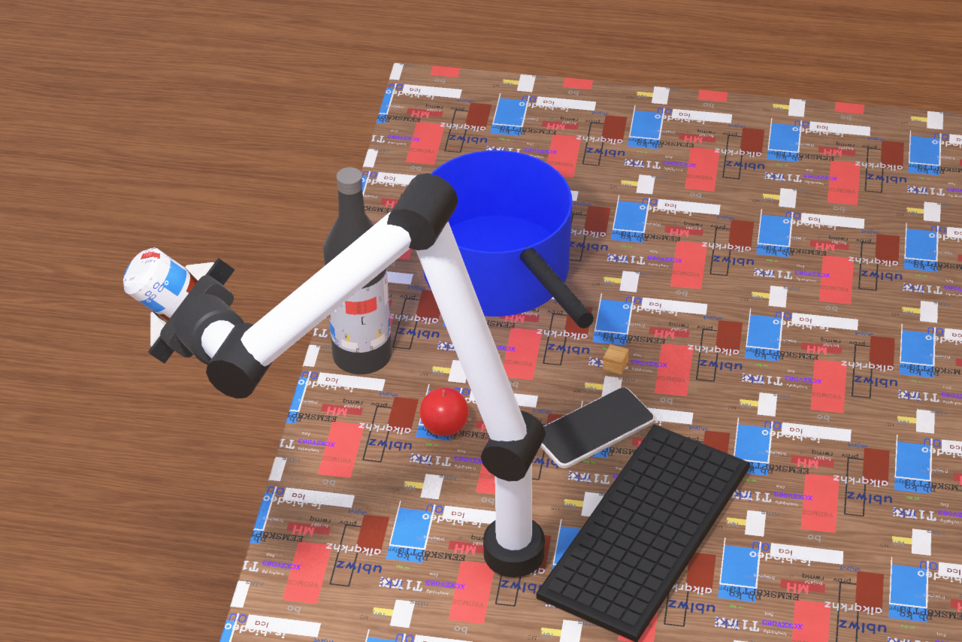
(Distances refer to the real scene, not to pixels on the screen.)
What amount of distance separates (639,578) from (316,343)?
22.24 inches

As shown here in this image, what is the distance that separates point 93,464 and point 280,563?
1.225 metres

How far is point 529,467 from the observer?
2.530 m

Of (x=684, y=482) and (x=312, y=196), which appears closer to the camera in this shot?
(x=684, y=482)

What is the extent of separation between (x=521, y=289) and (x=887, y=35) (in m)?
1.930

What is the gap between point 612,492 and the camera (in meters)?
2.721

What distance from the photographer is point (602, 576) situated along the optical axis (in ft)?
8.617

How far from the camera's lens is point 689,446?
276.7cm

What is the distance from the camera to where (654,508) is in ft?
8.857

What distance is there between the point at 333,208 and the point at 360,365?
1424mm

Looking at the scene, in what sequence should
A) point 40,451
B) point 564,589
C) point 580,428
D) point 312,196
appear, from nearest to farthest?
point 564,589, point 580,428, point 40,451, point 312,196

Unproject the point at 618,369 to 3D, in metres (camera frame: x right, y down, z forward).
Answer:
(0.174, 0.061, 2.871)

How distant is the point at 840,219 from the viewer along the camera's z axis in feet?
10.097

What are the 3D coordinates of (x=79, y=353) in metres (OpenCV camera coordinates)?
(-0.707, 0.058, 4.006)

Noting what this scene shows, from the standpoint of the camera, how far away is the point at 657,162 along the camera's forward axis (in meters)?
3.166

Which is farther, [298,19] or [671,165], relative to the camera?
[298,19]

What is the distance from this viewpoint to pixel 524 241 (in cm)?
305.0
